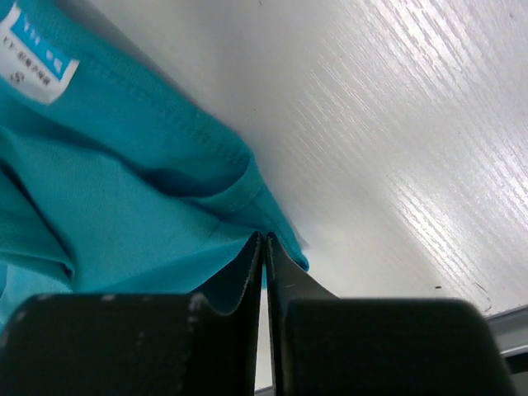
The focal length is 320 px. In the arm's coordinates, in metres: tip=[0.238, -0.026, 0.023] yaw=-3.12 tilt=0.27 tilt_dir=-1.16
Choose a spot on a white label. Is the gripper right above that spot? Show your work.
White label: at (34, 66)
Going straight down, the gripper lands at: (266, 228)
Gap right in the picture ≈ -0.082 m
Gap up in the picture ≈ 0.074 m
Picture right, in the arm's axes = (cos(yaw), sin(yaw)) = (cos(-3.12), sin(-3.12)) = (-1.000, -0.022)
Picture up, in the arm's axes = (-sin(yaw), cos(yaw)) = (0.022, -1.000)
Move = gap right · picture right + gap up · picture up = -0.082 · (-1.000, -0.022) + 0.074 · (0.022, -1.000) = (0.084, -0.072) m
Goal = tip + move = (0.238, -0.026) + (0.084, -0.072) = (0.322, -0.098) m
Length of the move = √(0.084² + (-0.072)²) = 0.111 m
Lined up (within 0.02 m)? 0.111 ≥ 0.02, so no
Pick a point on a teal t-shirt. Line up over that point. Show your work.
Teal t-shirt: at (130, 194)
Going straight down, the gripper lands at: (266, 228)
Gap right in the picture ≈ -0.061 m
Gap up in the picture ≈ 0.019 m
Picture right, in the arm's axes = (cos(yaw), sin(yaw)) = (cos(-3.12), sin(-3.12)) = (-1.000, -0.022)
Picture up, in the arm's axes = (-sin(yaw), cos(yaw)) = (0.022, -1.000)
Move = gap right · picture right + gap up · picture up = -0.061 · (-1.000, -0.022) + 0.019 · (0.022, -1.000) = (0.061, -0.018) m
Goal = tip + move = (0.238, -0.026) + (0.061, -0.018) = (0.299, -0.044) m
Length of the move = √(0.061² + (-0.018)²) = 0.064 m
Lined up already (within 0.02 m)? 0.064 ≥ 0.02, so no
